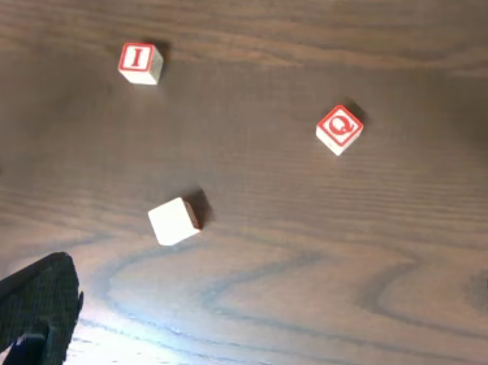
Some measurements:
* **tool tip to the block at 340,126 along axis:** 27 centimetres
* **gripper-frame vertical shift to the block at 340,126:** 8 centimetres down
